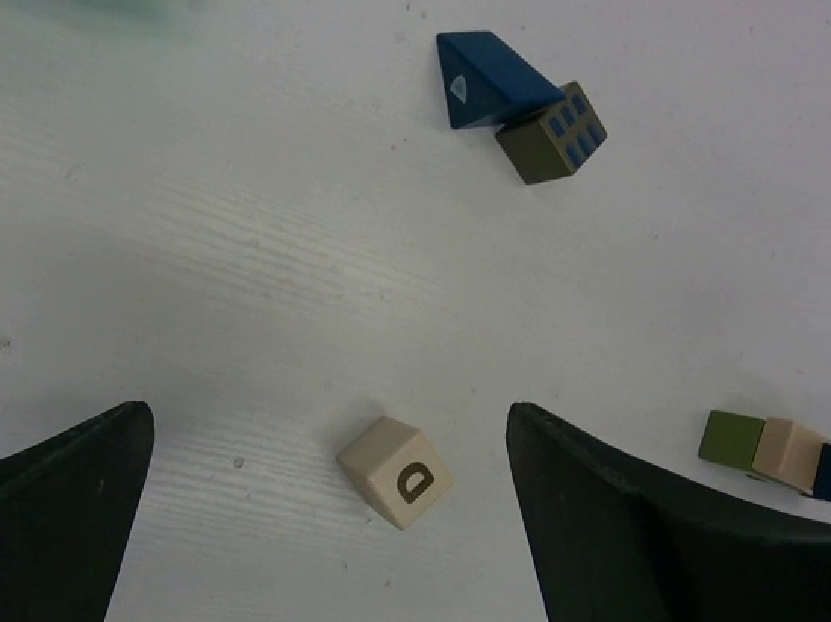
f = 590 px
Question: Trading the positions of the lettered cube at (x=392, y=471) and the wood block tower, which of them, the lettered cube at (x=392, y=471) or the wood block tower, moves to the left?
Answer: The wood block tower.

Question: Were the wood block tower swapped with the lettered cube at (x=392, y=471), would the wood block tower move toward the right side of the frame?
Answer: No.

